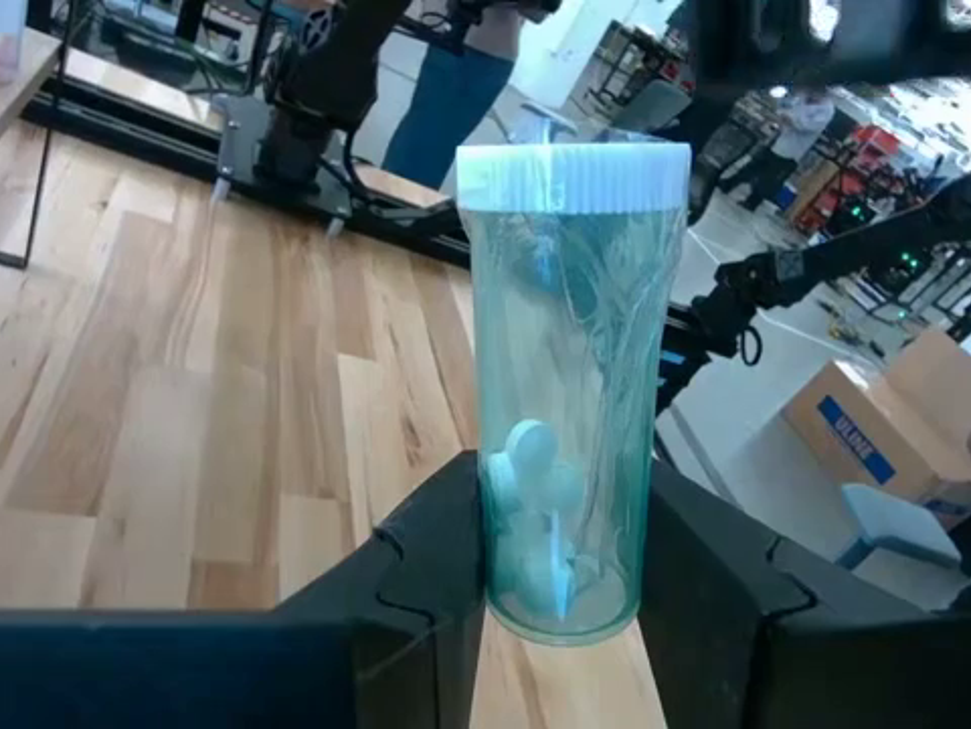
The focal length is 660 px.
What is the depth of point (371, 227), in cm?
67.8
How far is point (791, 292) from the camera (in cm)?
83.9
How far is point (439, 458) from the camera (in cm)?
48.0
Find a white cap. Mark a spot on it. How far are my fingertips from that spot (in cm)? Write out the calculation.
Where the fingertips would meet: pixel (566, 484), depth ~ 11.0 cm
White cap: pixel (516, 179), depth ~ 7.6 cm
Ahead = object depth - fingertip depth = 7.6 - 11.0 = -3.4 cm
Right of the fingertips ~ -0.9 cm
Down from the fingertips ~ -4.1 cm
Total distance = sqrt(ahead**2 + right**2 + down**2) = sqrt((-3.4)**2 + (-0.9)**2 + (-4.1)**2) = 5.4 cm
